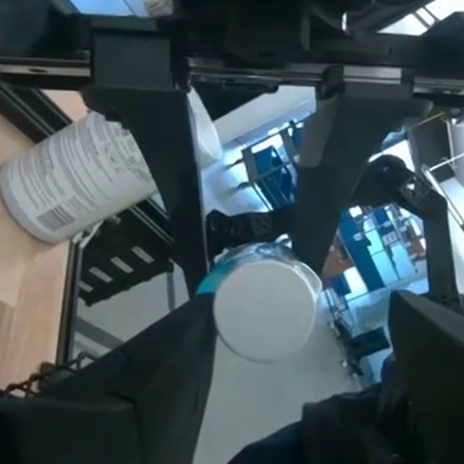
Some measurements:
Before grasping the white cap seen at (264,303), what lateral and vertical alignment move is needed? 1.1 centimetres to the left; 0.6 centimetres up
